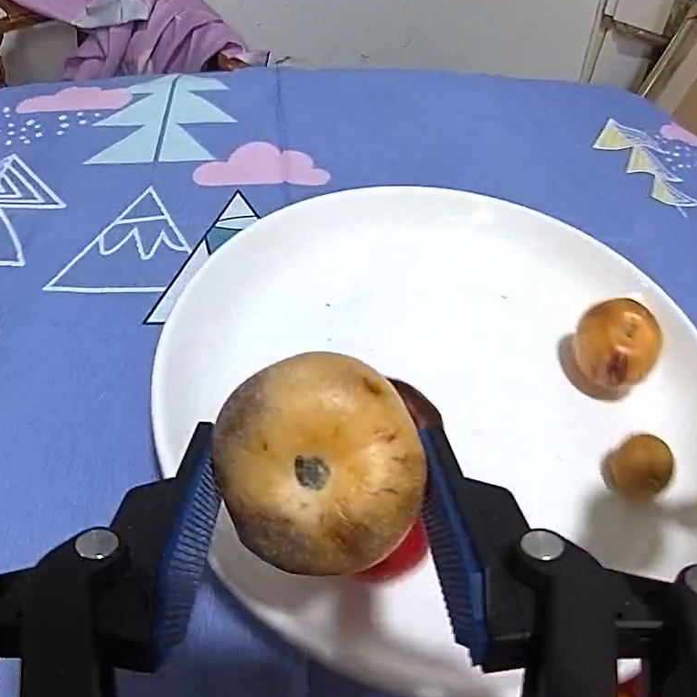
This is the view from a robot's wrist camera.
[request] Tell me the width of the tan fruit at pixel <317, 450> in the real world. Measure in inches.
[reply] 1.5
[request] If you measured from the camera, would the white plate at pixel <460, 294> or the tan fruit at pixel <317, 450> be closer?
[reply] tan fruit
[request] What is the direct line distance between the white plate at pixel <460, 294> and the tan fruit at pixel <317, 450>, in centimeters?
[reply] 20.6
